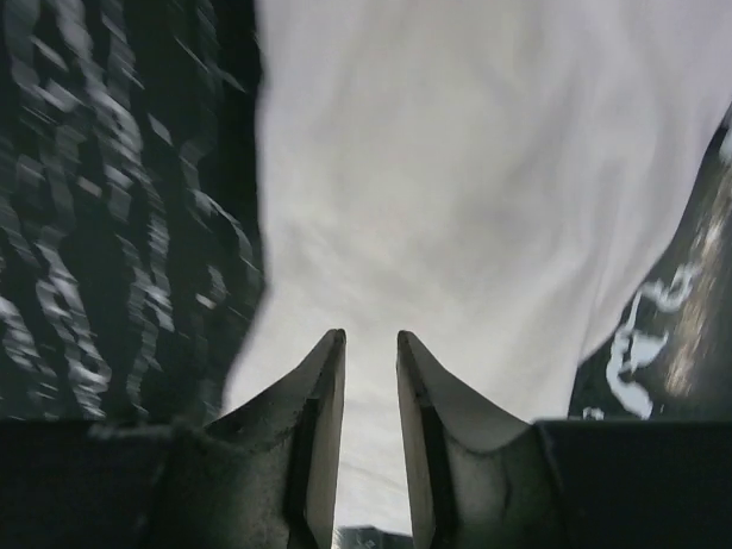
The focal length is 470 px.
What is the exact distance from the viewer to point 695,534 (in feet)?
0.10

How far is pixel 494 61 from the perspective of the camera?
0.587 feet

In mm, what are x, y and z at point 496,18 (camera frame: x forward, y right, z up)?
(174, 49, 96)

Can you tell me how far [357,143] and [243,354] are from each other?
0.13 meters

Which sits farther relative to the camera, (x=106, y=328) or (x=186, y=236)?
(x=106, y=328)

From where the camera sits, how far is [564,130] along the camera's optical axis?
180 millimetres

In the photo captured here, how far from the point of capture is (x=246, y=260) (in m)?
0.25

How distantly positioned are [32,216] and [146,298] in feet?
0.28

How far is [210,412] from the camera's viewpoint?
0.30 metres

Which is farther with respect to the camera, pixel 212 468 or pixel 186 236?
pixel 186 236

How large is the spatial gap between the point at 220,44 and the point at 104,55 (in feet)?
0.21

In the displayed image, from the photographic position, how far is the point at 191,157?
0.796 ft

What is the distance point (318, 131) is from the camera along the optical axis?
209mm

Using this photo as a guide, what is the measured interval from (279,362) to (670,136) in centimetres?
20.3

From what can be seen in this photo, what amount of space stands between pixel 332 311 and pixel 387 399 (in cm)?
5.6

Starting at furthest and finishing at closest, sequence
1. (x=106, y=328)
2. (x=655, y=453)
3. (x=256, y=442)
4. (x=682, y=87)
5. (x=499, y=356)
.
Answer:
(x=106, y=328), (x=499, y=356), (x=682, y=87), (x=256, y=442), (x=655, y=453)

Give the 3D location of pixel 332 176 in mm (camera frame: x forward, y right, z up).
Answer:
(214, -15, 44)

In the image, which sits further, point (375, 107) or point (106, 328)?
point (106, 328)

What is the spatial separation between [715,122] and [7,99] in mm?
340

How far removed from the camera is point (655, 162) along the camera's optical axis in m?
0.17

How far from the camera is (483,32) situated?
17.7 cm

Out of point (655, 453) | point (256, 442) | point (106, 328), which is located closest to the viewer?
point (655, 453)

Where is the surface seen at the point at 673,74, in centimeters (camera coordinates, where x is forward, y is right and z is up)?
(16.5, 11.0, 7.2)
